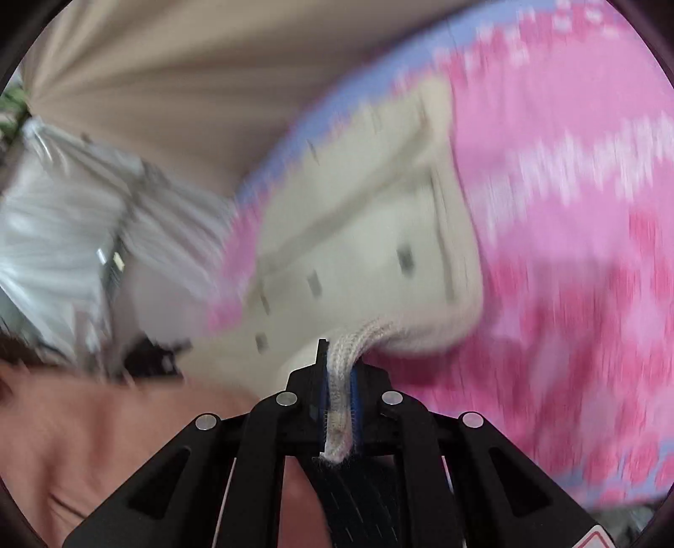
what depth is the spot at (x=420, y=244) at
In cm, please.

21.3 cm

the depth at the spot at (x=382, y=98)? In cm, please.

34.9 cm

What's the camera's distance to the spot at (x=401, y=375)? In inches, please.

8.8 in

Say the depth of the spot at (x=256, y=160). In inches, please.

34.3 in

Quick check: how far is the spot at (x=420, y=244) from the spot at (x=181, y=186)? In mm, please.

979 mm

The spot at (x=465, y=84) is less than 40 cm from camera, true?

yes

